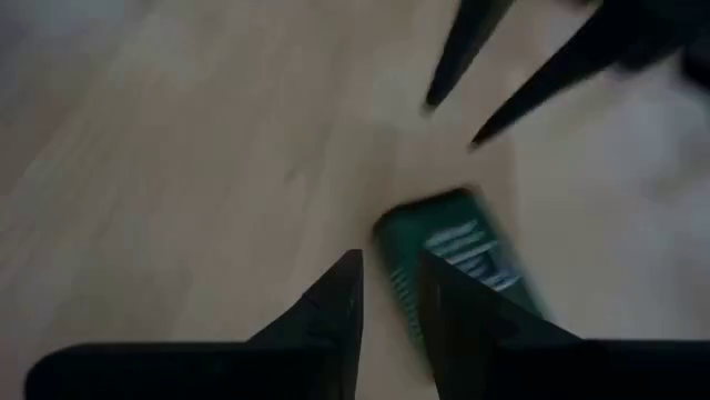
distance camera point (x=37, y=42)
Maybe 19.2 centimetres.
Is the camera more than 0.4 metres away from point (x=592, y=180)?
No
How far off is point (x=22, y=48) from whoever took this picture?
18.8 centimetres from the camera.
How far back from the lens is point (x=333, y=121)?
22.4 centimetres from the camera.
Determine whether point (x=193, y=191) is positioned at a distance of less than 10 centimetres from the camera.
No
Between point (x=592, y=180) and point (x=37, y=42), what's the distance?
About 36.6 centimetres apart.
